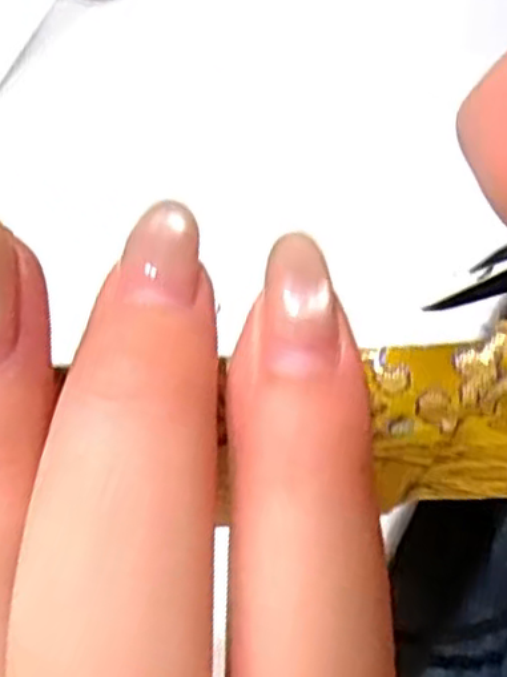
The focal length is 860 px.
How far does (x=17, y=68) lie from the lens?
1.099ft

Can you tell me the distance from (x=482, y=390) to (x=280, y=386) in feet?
0.090

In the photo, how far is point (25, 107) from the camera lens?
1.135 ft

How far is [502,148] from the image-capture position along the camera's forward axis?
15.5cm

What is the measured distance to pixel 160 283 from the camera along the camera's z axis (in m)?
0.103

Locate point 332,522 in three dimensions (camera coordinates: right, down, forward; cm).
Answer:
(0.9, 2.0, 9.4)

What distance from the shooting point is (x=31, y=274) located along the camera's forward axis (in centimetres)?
9.5

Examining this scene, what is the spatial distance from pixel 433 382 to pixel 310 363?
0.71 inches

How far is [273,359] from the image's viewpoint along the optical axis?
100mm

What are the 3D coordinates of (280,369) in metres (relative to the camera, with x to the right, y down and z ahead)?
(0.003, 0.003, 0.099)

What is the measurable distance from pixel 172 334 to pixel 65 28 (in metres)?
0.269

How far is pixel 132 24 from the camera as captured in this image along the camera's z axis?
0.337 metres

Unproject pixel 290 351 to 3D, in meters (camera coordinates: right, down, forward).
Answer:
(0.004, 0.001, 0.100)

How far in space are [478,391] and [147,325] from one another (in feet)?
0.138

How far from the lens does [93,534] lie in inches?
3.47

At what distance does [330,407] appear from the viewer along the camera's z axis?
9.8cm
